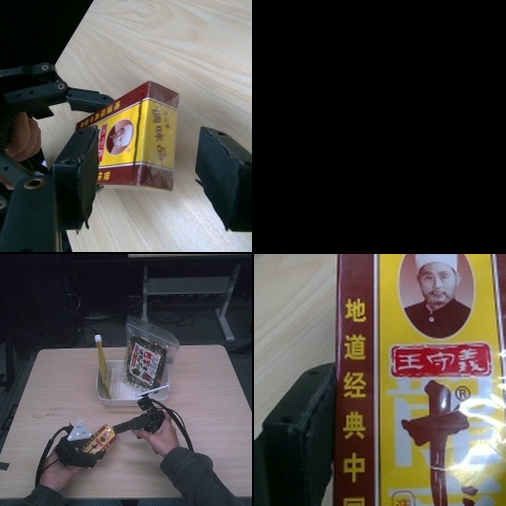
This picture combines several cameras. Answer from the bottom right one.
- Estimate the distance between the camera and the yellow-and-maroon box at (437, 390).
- 8.1 centimeters
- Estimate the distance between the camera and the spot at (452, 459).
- 7.7 centimeters
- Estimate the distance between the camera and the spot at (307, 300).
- 17.8 centimeters
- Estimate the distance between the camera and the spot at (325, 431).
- 7.6 centimeters
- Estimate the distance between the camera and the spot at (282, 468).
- 6.5 centimeters
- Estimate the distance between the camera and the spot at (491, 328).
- 8.2 centimeters
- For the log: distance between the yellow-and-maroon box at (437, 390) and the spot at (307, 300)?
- 11.9 centimeters
